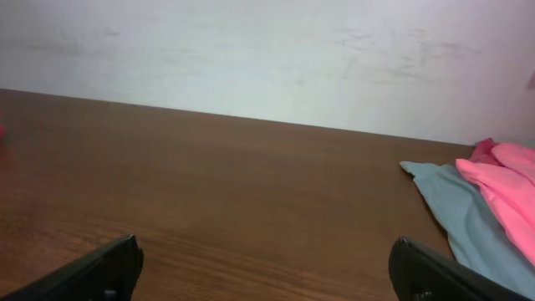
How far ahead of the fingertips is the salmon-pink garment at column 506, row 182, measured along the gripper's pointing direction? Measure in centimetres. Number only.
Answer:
25.8
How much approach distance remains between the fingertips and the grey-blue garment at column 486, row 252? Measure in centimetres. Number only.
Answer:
16.1
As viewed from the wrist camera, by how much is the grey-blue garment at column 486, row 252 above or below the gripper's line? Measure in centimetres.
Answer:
down by 16.3
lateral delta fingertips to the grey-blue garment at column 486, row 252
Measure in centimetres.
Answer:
right by 25.1
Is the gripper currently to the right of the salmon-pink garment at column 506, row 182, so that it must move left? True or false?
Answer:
False.
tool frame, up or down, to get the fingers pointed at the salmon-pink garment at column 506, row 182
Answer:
down
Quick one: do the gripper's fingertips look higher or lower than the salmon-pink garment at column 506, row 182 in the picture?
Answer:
Lower.
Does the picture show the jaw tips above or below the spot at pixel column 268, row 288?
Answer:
Above.
